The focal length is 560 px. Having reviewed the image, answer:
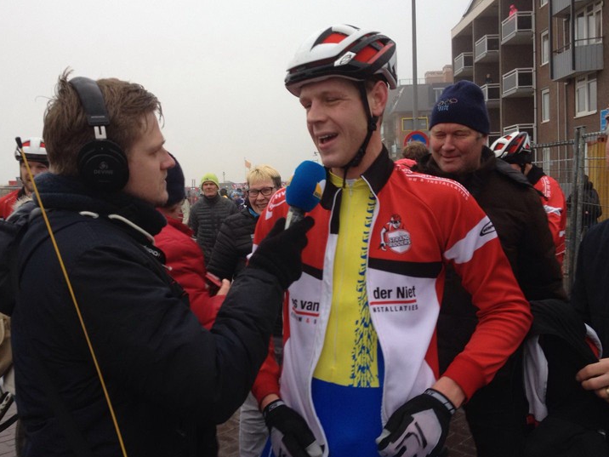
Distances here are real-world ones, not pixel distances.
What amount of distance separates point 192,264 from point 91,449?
3.67 feet

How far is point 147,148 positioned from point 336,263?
2.48 feet

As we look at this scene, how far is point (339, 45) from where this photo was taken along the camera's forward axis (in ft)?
6.41

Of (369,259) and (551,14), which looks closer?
(369,259)

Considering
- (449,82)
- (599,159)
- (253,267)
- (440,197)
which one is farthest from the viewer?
(449,82)

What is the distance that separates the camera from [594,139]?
6353 mm

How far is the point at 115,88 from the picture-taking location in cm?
167

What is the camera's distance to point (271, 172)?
5426mm

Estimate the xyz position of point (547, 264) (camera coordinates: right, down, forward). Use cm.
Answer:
(127, 19, 293)

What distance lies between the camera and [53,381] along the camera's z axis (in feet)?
4.87

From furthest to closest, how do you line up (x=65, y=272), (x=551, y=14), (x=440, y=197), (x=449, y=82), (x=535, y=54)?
(x=449, y=82), (x=535, y=54), (x=551, y=14), (x=440, y=197), (x=65, y=272)

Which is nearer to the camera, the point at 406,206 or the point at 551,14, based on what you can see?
the point at 406,206

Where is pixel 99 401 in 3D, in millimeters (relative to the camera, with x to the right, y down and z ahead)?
(-555, 467, 1483)

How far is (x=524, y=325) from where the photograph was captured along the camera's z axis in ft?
6.63

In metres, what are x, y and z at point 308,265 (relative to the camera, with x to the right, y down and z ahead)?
(0.01, 0.13, 2.01)

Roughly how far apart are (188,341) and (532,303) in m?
1.44

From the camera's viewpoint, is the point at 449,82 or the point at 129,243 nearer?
the point at 129,243

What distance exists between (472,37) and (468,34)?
1009mm

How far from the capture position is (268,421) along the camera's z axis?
1.88 metres

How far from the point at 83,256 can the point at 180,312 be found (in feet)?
0.96

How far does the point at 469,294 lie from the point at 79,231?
6.62 ft

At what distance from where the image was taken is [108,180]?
1.58m

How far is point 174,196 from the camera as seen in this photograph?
3080 millimetres
